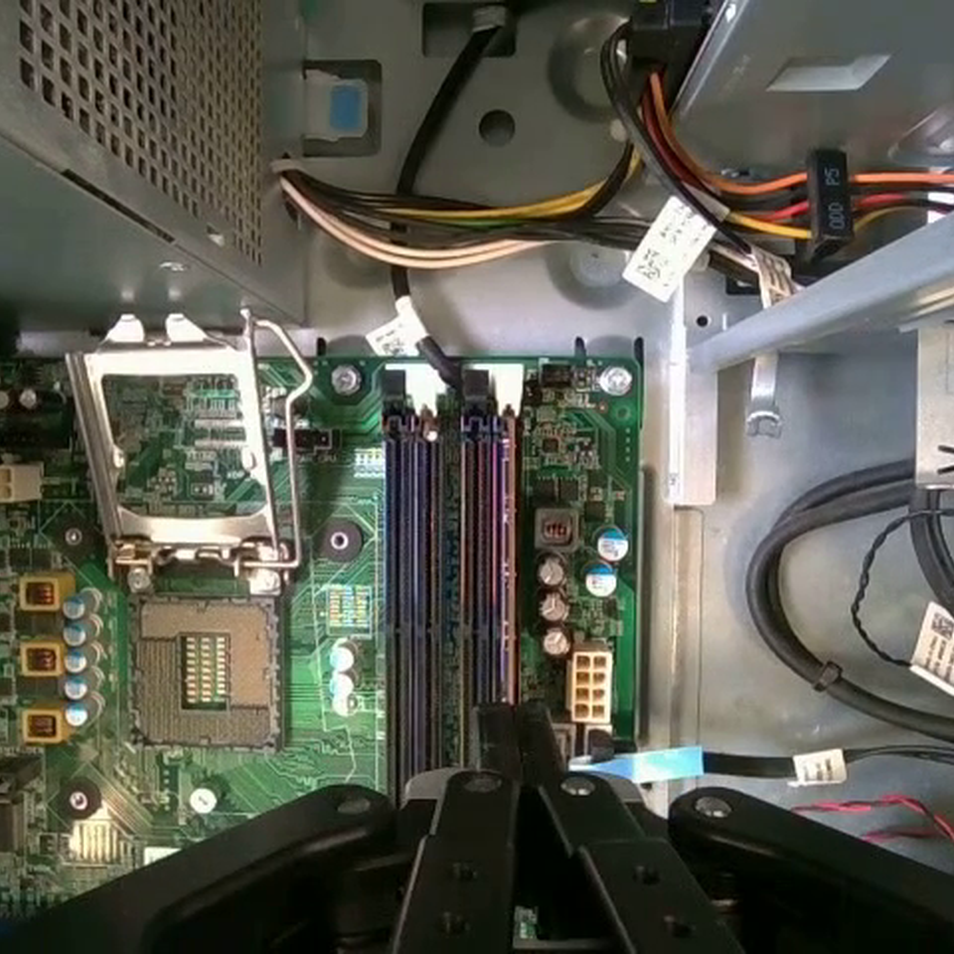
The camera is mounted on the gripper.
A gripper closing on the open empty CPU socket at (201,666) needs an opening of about 4.0 cm.
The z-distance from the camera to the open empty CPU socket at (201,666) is 21.8 cm.
